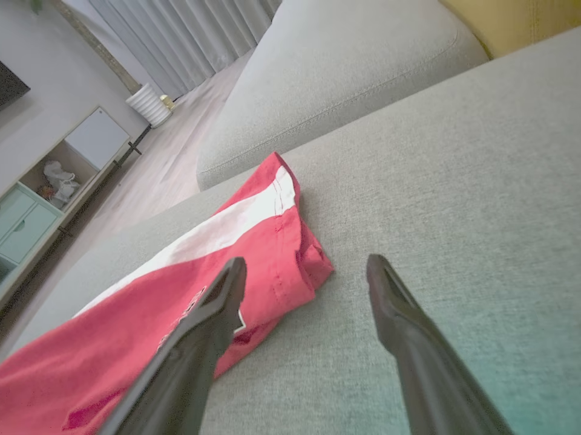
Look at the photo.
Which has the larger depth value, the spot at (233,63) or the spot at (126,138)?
Probably the spot at (233,63).
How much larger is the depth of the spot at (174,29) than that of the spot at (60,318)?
The spot at (174,29) is 9.9 feet farther back.
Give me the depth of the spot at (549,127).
The depth is 0.6 feet.
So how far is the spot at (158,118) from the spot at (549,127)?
About 11.9 feet, straight-line.
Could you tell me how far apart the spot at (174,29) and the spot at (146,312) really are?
13.1 feet
